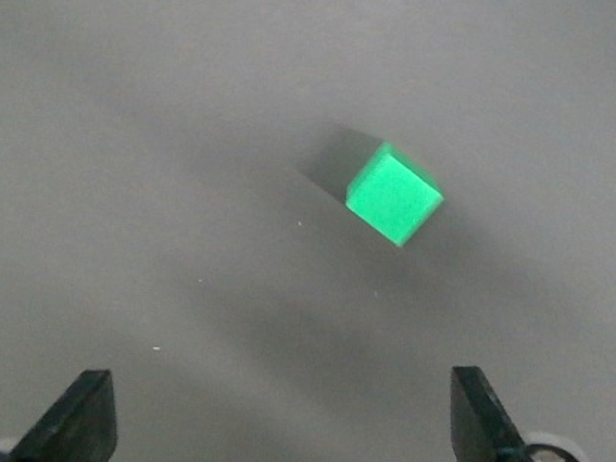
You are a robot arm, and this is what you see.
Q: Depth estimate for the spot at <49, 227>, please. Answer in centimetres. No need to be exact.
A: Approximately 34 centimetres.
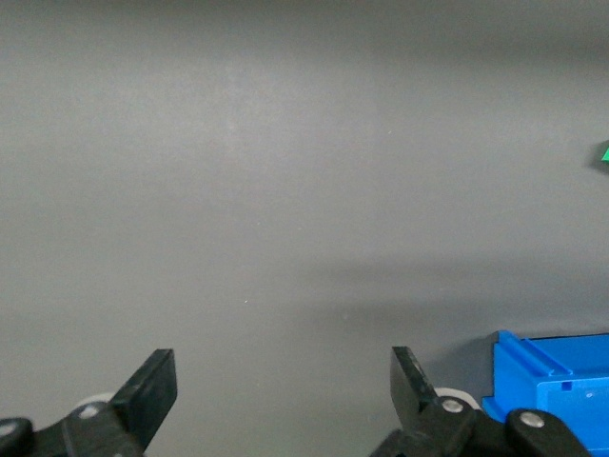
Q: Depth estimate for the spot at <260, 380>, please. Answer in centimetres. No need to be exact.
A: Approximately 60 centimetres.
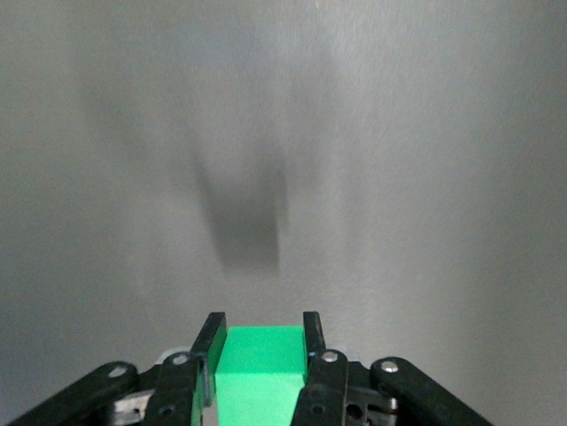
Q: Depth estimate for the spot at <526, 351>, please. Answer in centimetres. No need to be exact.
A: Approximately 23 centimetres.
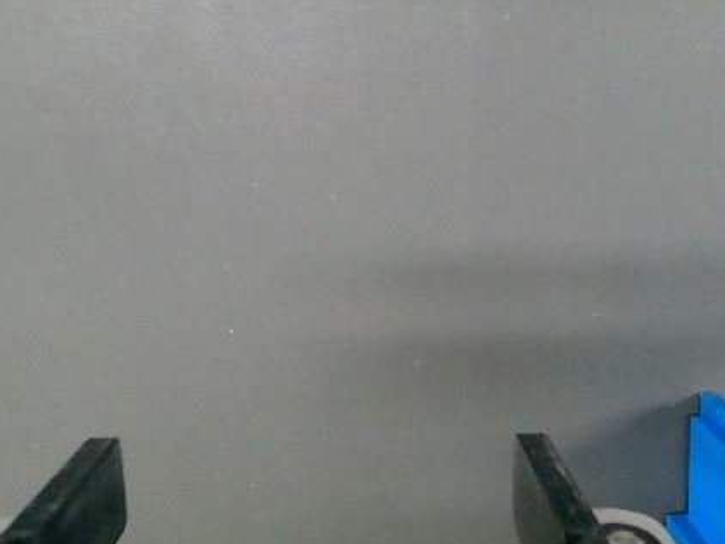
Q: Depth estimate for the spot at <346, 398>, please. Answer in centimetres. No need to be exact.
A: Approximately 58 centimetres.
